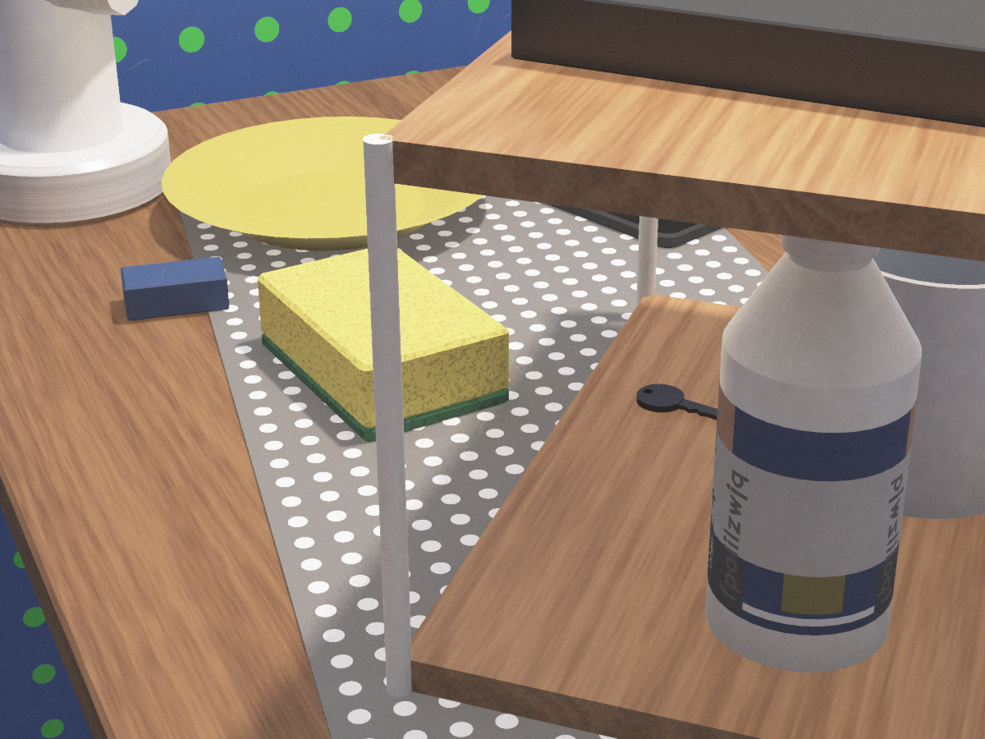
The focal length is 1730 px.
Find the depth of the sponge seen at (337, 341). Measure in millimeters. Reply in plain English. That's 739 millimetres.
distance the sponge seen at (337, 341) and the bottle seen at (811, 461)
Measure in millimeters. Reply in plain English. Straight line: 265 millimetres.
I want the one farther from the camera, the surface at (219, 96) or the key seen at (671, 401). Reply in plain English. The surface at (219, 96), it's more distant.
The block seen at (175, 288) closer than 400 millimetres to the lens? Return a boolean. false
